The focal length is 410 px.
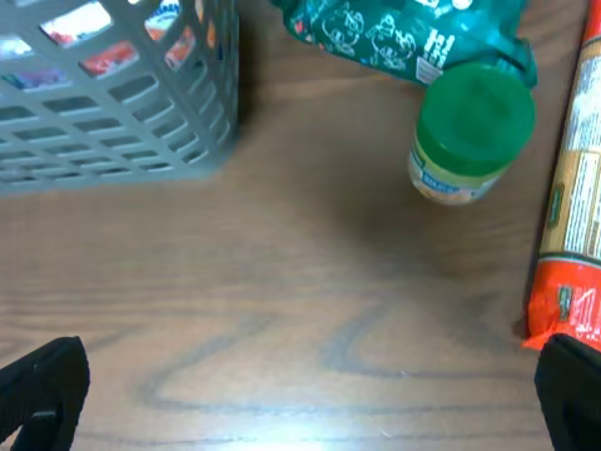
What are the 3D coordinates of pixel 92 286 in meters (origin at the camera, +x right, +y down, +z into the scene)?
(-0.165, 0.048, 0.327)

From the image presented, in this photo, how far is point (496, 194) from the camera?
301 mm

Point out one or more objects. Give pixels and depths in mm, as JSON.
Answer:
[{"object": "jar", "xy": [470, 125], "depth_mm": 233}]

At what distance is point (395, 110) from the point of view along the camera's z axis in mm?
334

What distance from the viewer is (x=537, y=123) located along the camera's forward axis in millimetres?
313

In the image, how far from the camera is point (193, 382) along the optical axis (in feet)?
0.97

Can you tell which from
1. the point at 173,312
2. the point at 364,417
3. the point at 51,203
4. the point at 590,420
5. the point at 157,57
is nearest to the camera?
the point at 590,420

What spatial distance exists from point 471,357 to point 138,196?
286mm

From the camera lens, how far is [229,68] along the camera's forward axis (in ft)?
0.93

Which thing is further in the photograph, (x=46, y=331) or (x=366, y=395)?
(x=46, y=331)

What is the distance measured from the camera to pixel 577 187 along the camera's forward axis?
268mm

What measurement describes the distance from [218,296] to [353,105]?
19.0 centimetres

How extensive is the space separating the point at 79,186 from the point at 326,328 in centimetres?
23.8

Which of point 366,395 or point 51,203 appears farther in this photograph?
point 51,203

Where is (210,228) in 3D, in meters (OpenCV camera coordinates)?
(-0.071, 0.002, 0.327)

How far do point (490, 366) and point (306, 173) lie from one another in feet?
0.64

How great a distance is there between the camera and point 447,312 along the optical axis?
283 mm

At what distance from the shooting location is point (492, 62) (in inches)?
10.42
